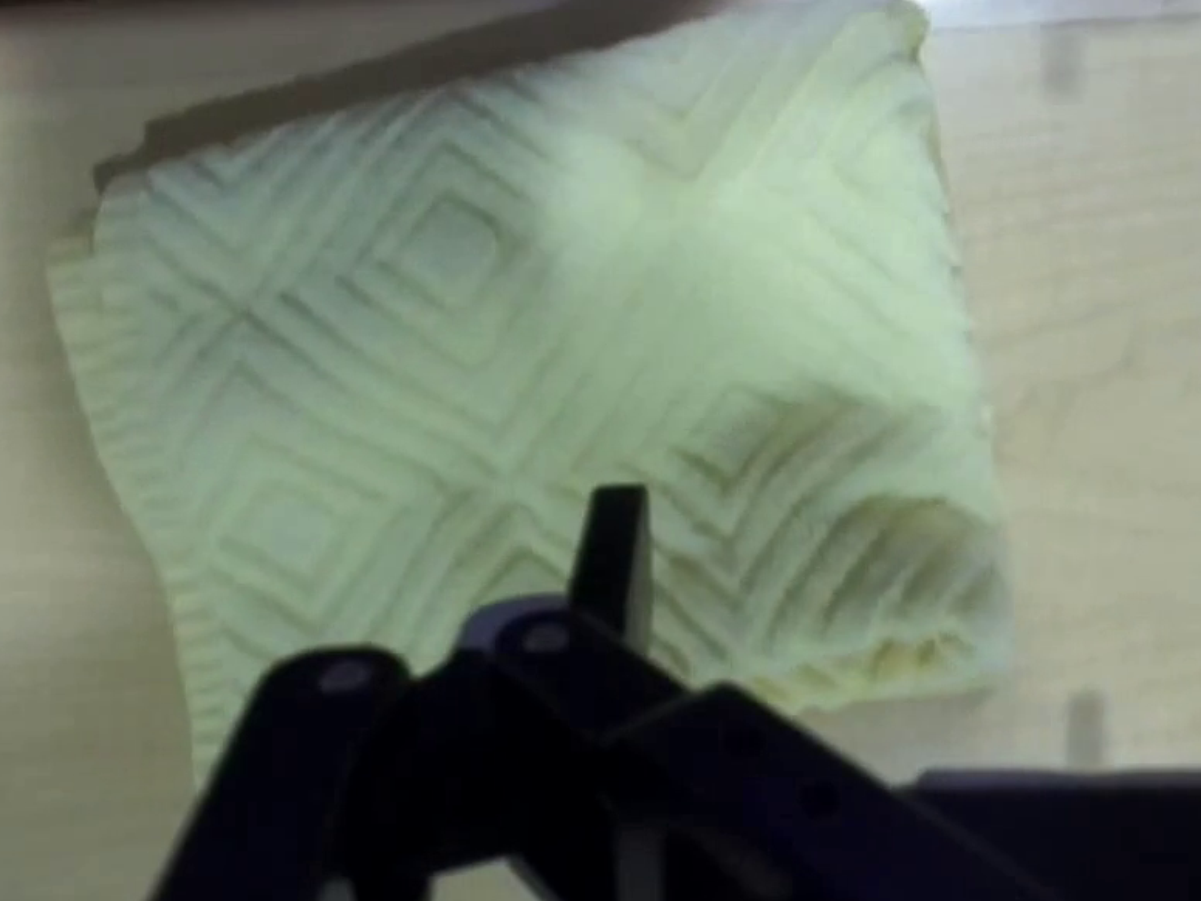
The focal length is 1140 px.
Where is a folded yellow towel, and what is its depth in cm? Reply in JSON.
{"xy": [542, 325], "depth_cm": 26.2}
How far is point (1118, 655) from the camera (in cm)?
29.0
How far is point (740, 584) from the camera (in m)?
0.258
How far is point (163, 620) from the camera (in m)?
0.311
